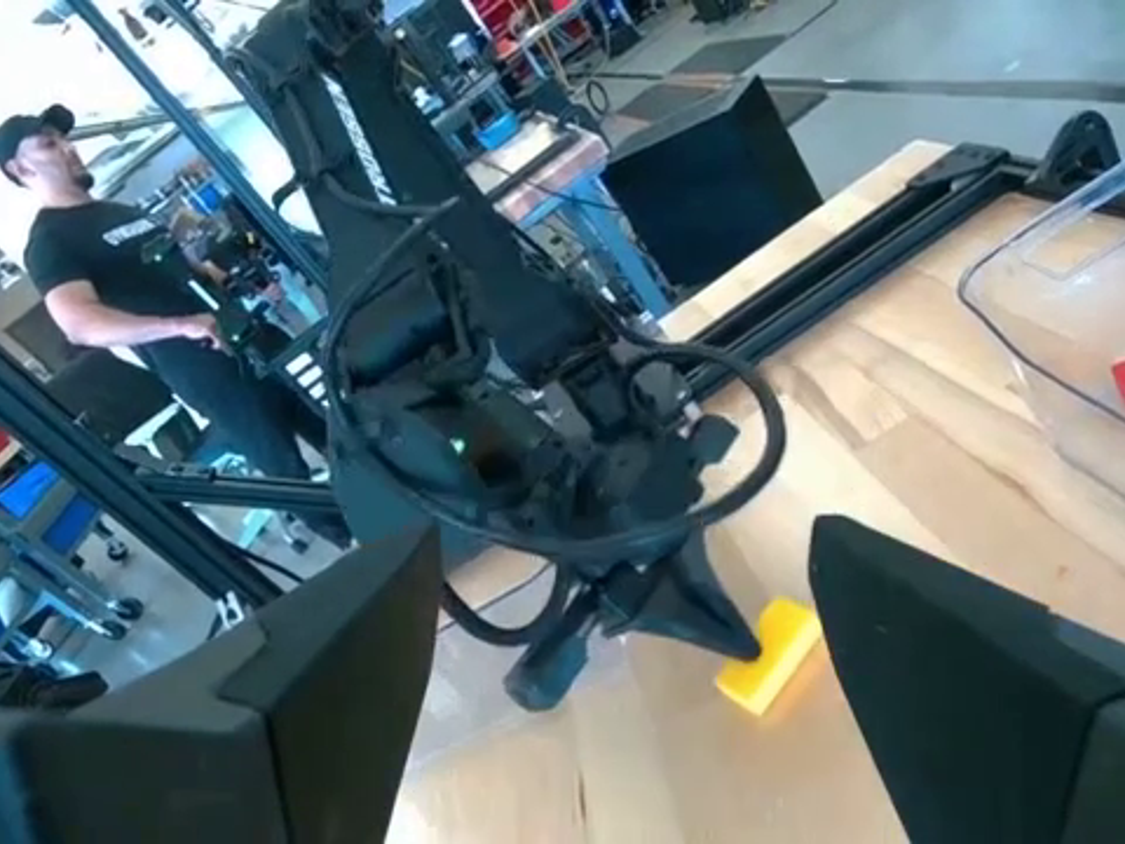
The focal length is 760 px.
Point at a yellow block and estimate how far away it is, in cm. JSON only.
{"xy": [751, 681], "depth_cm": 40.7}
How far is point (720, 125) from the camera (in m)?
2.366
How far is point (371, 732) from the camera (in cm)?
7.5
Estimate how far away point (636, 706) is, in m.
0.444
